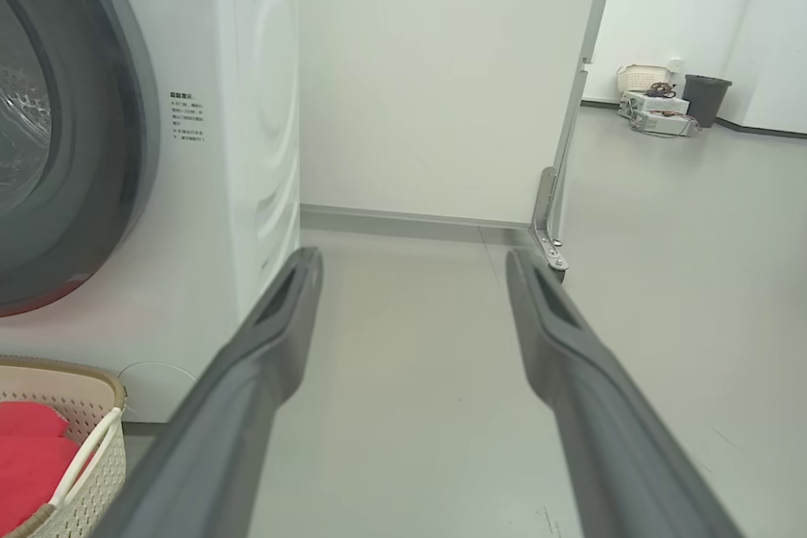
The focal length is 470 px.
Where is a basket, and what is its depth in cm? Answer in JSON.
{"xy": [637, 76], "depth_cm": 292.3}
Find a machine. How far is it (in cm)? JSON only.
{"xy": [38, 20], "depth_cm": 36.9}
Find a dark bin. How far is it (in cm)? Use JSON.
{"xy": [705, 87], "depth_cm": 274.5}
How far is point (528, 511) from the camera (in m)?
0.566
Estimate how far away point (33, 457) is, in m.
0.452
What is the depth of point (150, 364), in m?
0.550
